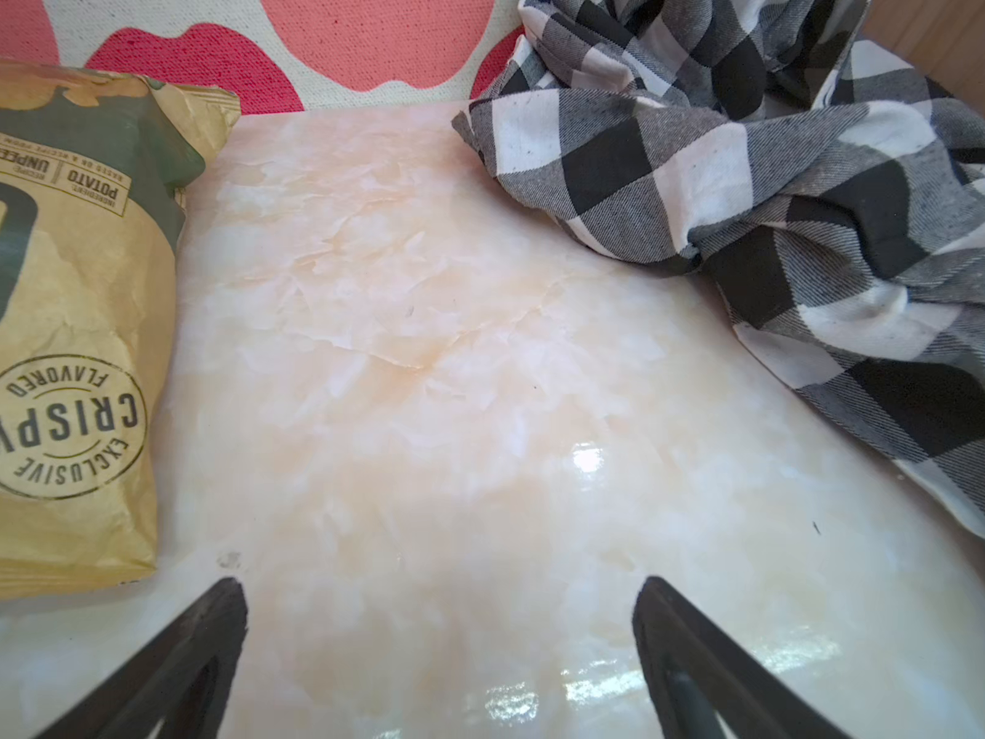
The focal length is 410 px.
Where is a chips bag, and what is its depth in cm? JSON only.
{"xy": [26, 167], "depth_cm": 15.1}
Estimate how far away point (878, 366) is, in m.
0.158
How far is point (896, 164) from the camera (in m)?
0.155
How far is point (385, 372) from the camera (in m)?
0.192
